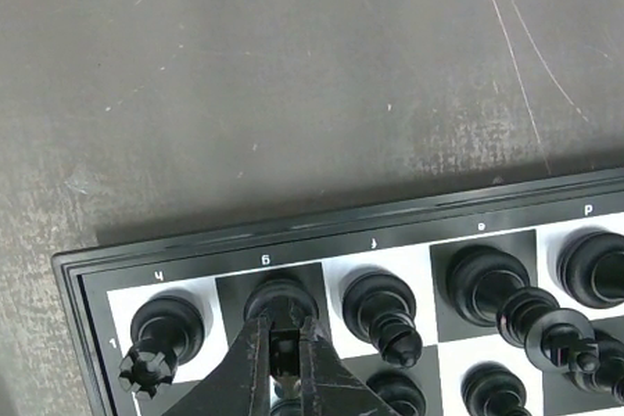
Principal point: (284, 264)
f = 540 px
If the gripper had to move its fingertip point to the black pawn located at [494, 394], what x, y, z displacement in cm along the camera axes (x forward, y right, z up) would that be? (3.2, 7.0, -2.5)
